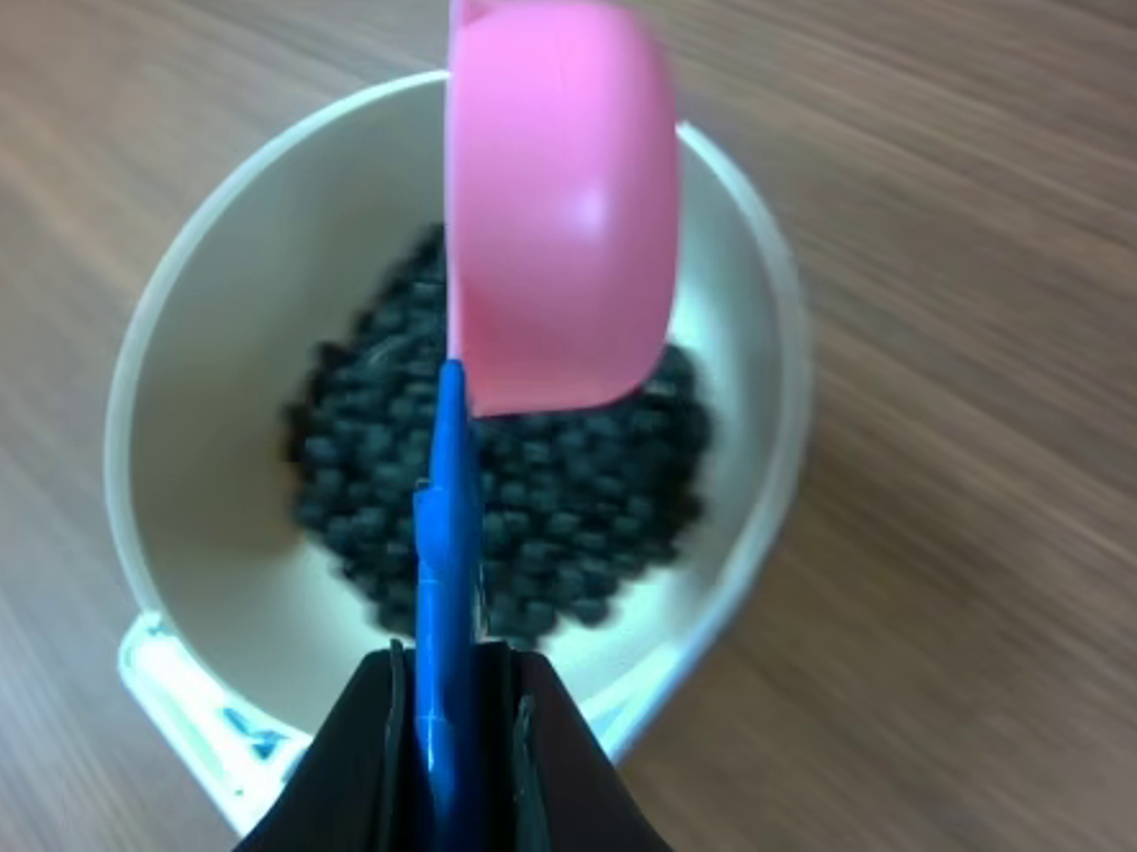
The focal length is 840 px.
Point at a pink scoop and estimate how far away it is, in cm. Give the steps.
Pixel: (563, 155)
Opposite edges: (447, 204), (678, 204)
Size in pixels = 678 − 447 = 231 px
True size ≈ 3.4 cm
Depth = focal length × true size ÷ size in pixels = 840 × 3.4 ÷ 231 = 12.4 cm
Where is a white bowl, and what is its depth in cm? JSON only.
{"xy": [268, 275], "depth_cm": 24.9}
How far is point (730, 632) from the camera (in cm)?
24.6
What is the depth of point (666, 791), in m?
0.238
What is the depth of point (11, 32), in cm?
48.0
